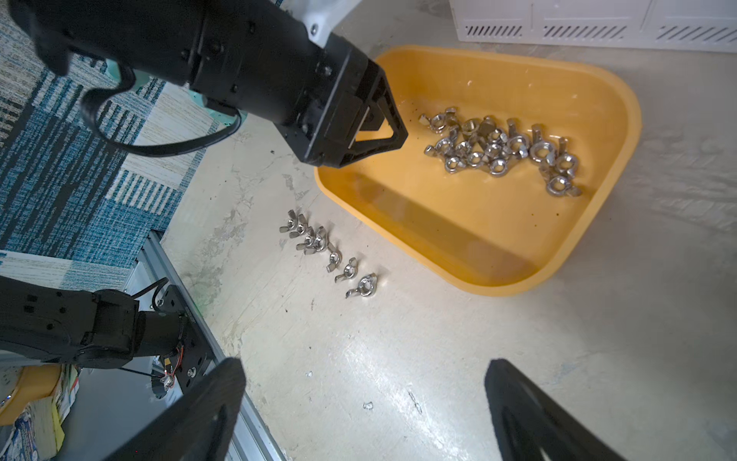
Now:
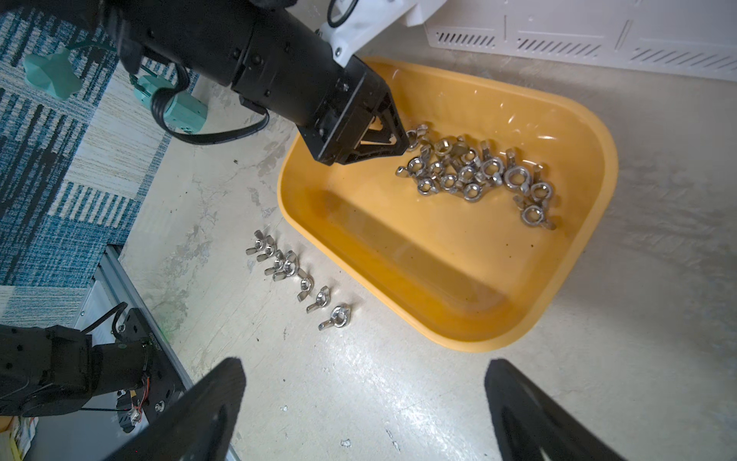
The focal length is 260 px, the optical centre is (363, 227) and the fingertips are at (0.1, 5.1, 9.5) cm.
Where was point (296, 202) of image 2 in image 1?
[331, 181]
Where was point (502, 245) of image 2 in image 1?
[528, 215]
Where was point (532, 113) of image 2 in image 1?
[553, 87]
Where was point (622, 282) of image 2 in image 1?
[649, 245]
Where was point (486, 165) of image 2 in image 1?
[512, 142]
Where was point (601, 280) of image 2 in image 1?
[627, 243]
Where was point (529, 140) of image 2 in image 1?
[554, 115]
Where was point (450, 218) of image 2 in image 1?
[477, 192]
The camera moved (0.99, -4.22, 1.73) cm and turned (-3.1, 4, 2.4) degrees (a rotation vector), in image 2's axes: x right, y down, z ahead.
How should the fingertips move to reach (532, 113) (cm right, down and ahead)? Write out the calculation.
In image 1: (553, 87)
Lens distortion: small
With the camera's turn undone = (553, 87) rotated by (3.1, -4, -2.4) degrees = (526, 68)
Shift in y = 68 - 113 = -45 px
Pixels from centre = 68 - 227 = -159 px
Depth = (focal length * move down - pixels from centre * move ahead) / shift = (260 * (-4.22) - (-159) * 1.73) / (-45) = (-1097.2 - (-275.07)) / (-45) = -822.13 / (-45) = 18.3 cm
Right of the camera ≈ 11.9 cm
Down from the camera ≈ -7.5 cm
From the fingertips = (right, down, depth) - fingertips = (11.9, -7.5, 18.3) - (0.1, 5.1, 9.5) = (11.8, -12.6, 8.8) cm
Would the fingertips close on that exact spot? no
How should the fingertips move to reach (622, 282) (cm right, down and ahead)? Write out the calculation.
In image 1: (649, 245)
Lens distortion: small
With the camera's turn undone = (649, 245) rotated by (3.1, -4, -2.4) degrees = (612, 219)
Shift in y = 219 - 282 = -63 px
Pixels from centre = 219 - 227 = -8 px
Depth = (focal length * move down - pixels from centre * move ahead) / shift = (260 * (-4.22) - (-8) * 1.73) / (-63) = (-1097.2 - (-13.84)) / (-63) = -1083.36 / (-63) = 17.2 cm
Right of the camera ≈ 17.2 cm
Down from the camera ≈ 3.4 cm
From the fingertips = (right, down, depth) - fingertips = (17.2, 3.4, 17.2) - (0.1, 5.1, 9.5) = (17.1, -1.7, 7.7) cm
Would the fingertips close on that exact spot? no
